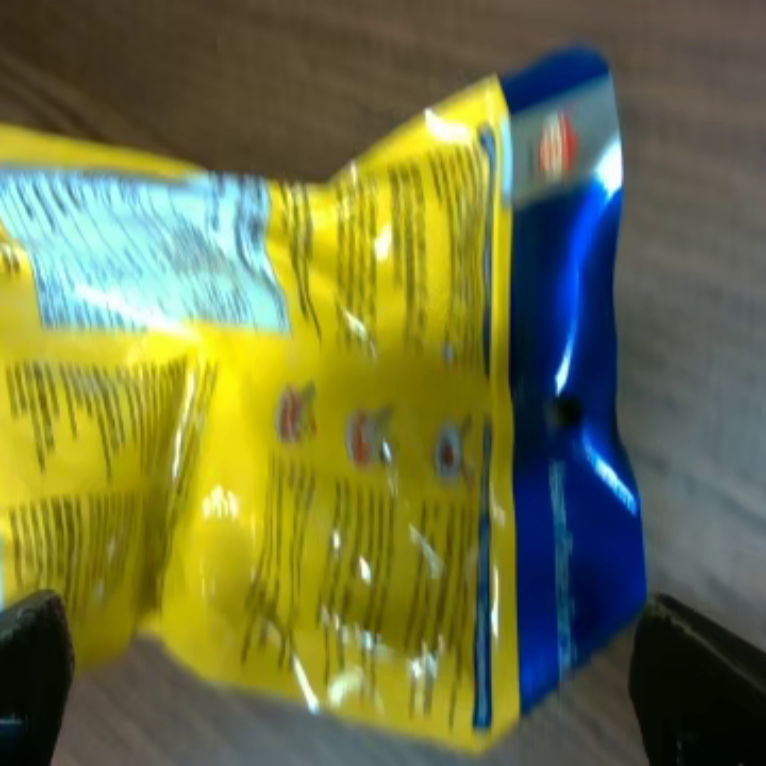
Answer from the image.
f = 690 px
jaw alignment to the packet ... Left 2.1 cm, up 0.2 cm.
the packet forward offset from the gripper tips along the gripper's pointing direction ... 5.7 cm.
